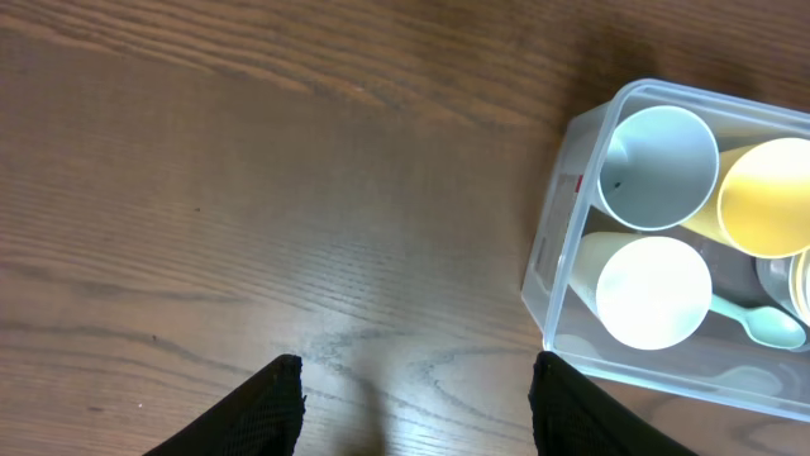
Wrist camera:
TCP centering move for the container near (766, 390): 268 mm to the right, 170 mm down.
the container forward offset from fingertips along the gripper's axis: 150 mm.
